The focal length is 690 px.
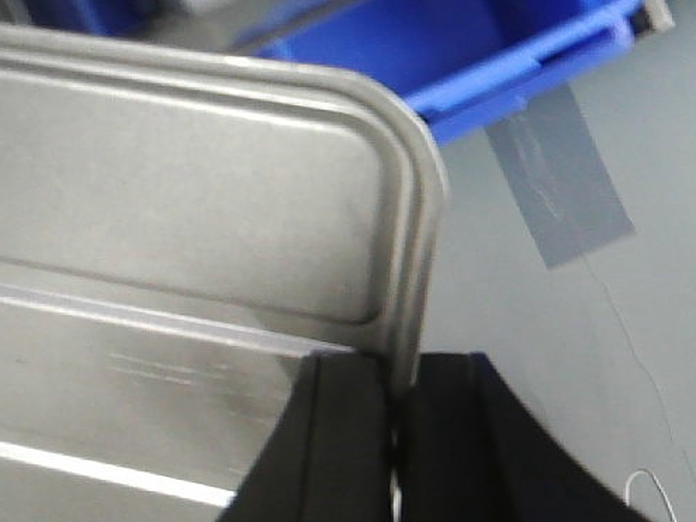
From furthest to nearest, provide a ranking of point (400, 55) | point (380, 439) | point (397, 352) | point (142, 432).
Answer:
point (400, 55), point (142, 432), point (397, 352), point (380, 439)

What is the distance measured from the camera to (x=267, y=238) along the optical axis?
131mm

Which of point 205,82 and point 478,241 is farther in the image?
point 478,241

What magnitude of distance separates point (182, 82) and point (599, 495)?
0.308 ft

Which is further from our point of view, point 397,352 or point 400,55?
point 400,55

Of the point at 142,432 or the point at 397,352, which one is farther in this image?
the point at 142,432

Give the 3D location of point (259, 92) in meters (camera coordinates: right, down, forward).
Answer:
(-0.015, -0.030, 0.121)

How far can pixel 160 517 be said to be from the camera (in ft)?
0.550

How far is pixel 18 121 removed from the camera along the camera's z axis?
135 mm

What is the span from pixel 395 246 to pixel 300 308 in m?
0.023

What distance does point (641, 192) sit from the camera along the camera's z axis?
927 millimetres

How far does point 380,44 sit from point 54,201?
0.792 meters

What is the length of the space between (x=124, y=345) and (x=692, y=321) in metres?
0.937

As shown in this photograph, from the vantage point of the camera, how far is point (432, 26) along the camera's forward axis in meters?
0.880

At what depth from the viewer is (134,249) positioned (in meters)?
0.139

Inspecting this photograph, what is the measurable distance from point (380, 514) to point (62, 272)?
0.308 feet

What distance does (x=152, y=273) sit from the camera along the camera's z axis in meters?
0.140

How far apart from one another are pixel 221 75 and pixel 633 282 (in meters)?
0.911

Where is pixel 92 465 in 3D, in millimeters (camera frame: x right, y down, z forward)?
(-58, 46, 167)

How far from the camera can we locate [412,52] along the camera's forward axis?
0.886 meters

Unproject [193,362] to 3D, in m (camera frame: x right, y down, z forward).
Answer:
(-0.031, 0.020, 0.145)

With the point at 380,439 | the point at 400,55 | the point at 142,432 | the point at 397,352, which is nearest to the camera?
the point at 380,439

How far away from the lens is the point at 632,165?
0.927 metres
